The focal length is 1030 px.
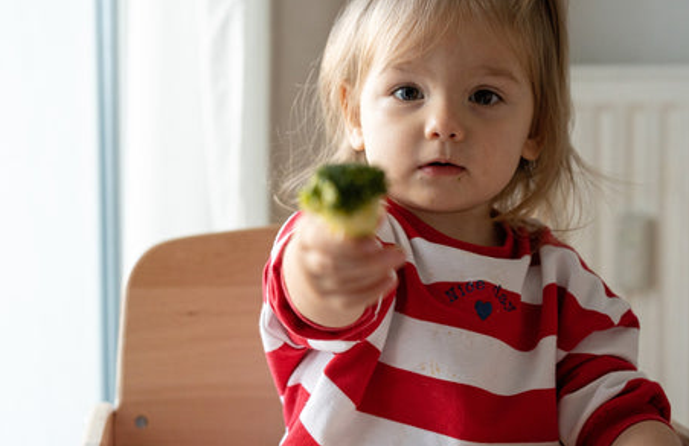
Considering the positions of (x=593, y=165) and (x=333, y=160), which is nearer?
(x=333, y=160)

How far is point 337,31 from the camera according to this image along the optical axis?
3.21ft

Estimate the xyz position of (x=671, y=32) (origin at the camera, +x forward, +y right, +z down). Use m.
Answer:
(1.67, 0.54, -0.31)

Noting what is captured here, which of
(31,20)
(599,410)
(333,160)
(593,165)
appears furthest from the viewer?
(593,165)

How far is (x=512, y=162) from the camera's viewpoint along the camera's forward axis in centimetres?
89

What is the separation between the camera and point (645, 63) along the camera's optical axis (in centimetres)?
168

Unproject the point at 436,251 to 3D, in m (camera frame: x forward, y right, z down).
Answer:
(0.87, 0.08, 0.02)

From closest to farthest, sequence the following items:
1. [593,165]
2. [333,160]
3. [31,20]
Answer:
1. [333,160]
2. [31,20]
3. [593,165]

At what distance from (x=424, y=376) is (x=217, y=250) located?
0.31 m

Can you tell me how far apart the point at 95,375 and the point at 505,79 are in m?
0.88

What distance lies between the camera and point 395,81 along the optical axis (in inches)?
34.0

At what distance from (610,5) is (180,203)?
0.79 metres

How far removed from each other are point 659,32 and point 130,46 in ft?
2.82

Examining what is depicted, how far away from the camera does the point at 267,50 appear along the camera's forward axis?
1400 mm

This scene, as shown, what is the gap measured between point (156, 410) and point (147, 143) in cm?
43

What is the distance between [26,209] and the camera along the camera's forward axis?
1.34 meters

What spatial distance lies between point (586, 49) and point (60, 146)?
85cm

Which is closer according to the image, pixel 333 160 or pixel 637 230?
pixel 333 160

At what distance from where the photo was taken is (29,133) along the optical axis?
1344 mm

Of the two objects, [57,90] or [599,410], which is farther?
[57,90]

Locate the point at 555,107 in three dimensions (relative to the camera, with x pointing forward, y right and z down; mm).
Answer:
(941, 194, -107)

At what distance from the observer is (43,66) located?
1.37 m

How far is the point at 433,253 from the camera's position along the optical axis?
0.87m
